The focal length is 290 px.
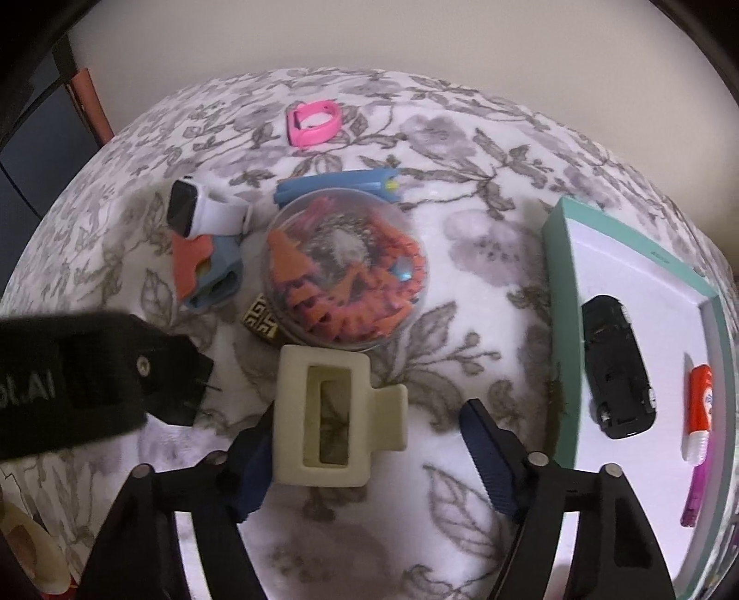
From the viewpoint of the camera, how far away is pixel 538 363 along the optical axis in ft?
0.419

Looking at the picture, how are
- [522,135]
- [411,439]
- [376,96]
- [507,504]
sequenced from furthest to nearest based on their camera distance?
[376,96], [522,135], [411,439], [507,504]

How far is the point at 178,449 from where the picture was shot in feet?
0.361

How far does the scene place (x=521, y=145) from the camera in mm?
203

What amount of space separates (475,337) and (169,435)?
0.548 feet

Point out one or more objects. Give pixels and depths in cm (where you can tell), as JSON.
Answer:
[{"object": "cream hair clip", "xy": [330, 415], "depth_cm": 11.9}, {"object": "black toy car", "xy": [617, 369], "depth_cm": 10.0}, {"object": "gold-patterned box", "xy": [263, 323], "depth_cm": 12.2}, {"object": "orange-and-white tube", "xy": [699, 410]}]

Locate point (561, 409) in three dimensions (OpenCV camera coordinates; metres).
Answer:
(0.082, 0.037, 0.101)

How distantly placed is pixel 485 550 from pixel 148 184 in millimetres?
399

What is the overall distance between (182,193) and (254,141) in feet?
0.434

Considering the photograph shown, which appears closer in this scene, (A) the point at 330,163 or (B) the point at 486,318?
(B) the point at 486,318

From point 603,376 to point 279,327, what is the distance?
16.1 centimetres

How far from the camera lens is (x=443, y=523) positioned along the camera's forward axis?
0.100 meters

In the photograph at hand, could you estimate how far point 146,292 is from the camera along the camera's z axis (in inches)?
5.77

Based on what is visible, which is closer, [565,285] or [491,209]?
[565,285]

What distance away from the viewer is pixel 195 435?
114mm

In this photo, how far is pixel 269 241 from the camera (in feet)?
0.335

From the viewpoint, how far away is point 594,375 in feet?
0.375

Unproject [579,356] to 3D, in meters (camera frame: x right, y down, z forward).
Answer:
(0.086, 0.013, 0.097)
